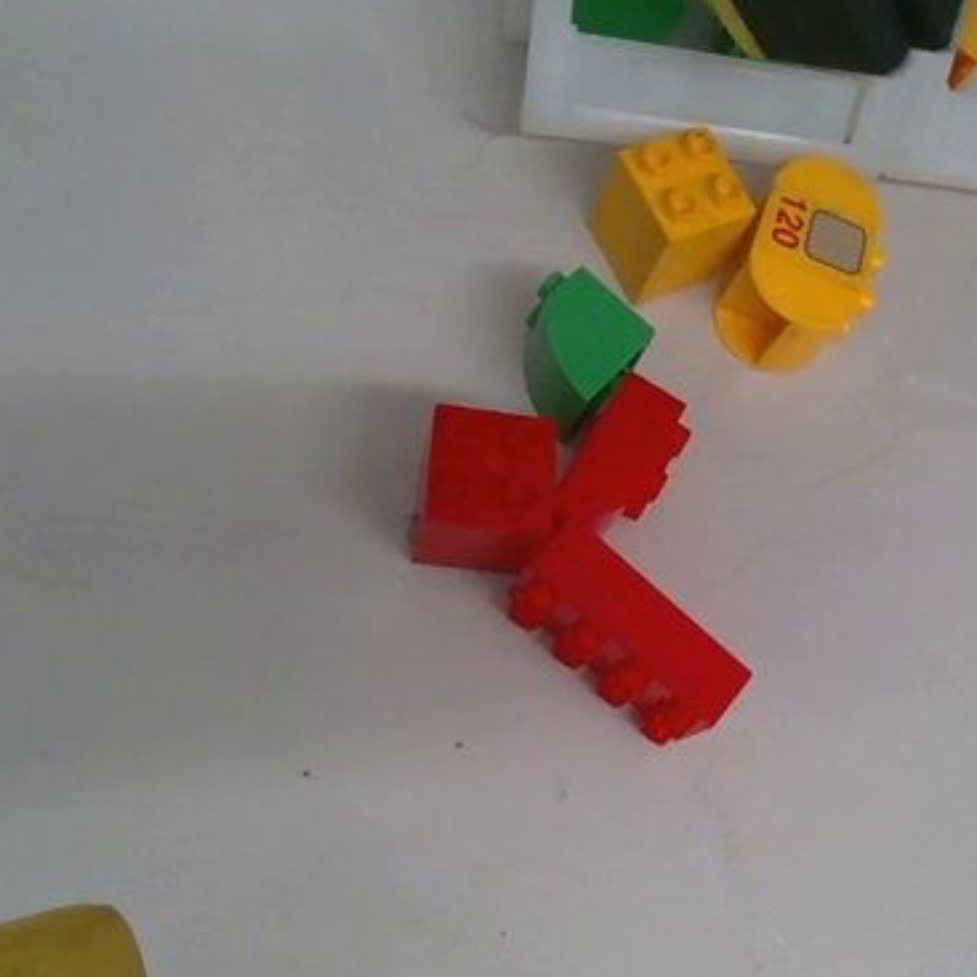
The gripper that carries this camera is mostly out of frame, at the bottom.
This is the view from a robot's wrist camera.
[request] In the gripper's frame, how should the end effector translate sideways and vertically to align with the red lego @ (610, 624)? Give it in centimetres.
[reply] Move 1.2 centimetres to the left and 5.7 centimetres down.
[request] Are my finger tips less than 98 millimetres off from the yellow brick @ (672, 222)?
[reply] no
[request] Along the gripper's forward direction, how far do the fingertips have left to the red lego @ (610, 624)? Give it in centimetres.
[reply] 16.6 centimetres.
